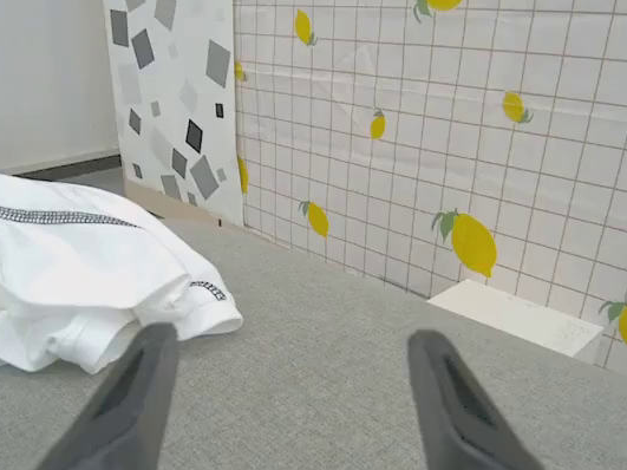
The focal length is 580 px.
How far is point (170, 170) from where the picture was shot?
4.813 ft

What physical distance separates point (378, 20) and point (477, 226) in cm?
35.6

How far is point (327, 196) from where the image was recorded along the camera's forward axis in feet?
3.68

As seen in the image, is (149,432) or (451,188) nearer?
(149,432)

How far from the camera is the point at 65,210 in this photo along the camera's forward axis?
0.35 metres

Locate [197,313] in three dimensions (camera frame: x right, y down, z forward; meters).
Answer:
(-0.066, 0.045, 0.328)

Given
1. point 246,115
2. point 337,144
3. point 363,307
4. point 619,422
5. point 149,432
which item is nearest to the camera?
point 149,432

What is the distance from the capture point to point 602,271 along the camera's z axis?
805 millimetres

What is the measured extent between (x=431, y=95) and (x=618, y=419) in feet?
2.27

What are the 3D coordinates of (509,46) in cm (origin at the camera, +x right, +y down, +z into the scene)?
(26.0, -24.9, 82.1)

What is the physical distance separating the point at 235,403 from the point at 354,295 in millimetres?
157

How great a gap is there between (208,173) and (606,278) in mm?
865

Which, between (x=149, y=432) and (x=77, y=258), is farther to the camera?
(x=77, y=258)

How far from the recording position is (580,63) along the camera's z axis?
76.6 centimetres

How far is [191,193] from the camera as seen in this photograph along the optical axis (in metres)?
1.43

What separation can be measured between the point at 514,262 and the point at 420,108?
0.906ft

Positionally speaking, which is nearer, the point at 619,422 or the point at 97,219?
the point at 619,422

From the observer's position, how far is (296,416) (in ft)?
0.94

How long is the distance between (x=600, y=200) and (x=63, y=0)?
1598 mm

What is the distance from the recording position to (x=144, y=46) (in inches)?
54.58

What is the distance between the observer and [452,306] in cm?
87.6

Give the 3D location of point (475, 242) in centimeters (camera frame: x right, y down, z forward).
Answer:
(25.0, 1.4, 93.0)

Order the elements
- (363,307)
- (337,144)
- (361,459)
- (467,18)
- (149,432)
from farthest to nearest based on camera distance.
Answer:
(337,144) → (467,18) → (363,307) → (361,459) → (149,432)
